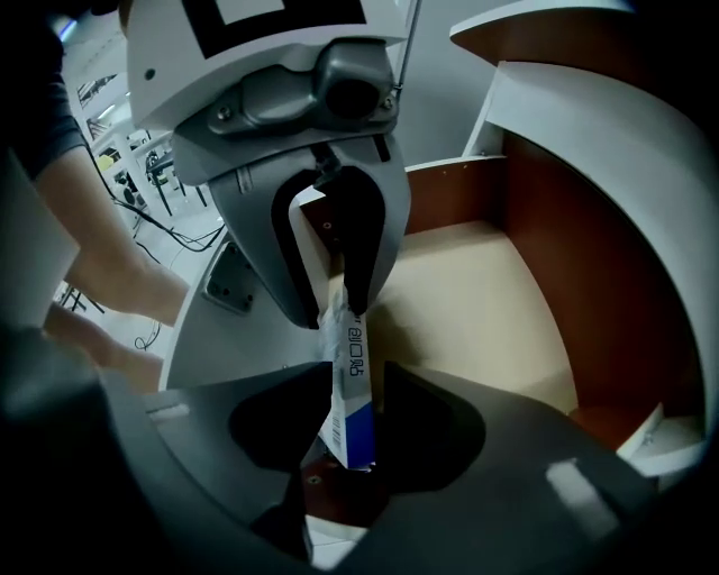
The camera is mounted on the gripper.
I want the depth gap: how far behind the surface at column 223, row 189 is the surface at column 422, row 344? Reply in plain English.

10.0 cm more distance.

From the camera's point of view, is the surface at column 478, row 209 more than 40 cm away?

No

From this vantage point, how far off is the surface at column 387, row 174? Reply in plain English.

Estimated at 10.2 cm.

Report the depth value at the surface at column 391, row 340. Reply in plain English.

About 18.5 cm from the camera.

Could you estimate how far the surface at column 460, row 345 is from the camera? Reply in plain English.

Roughly 15.8 cm.

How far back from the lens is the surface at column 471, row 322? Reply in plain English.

Depth: 16.4 cm.

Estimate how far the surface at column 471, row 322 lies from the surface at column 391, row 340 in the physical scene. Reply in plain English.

9.1 cm or so.

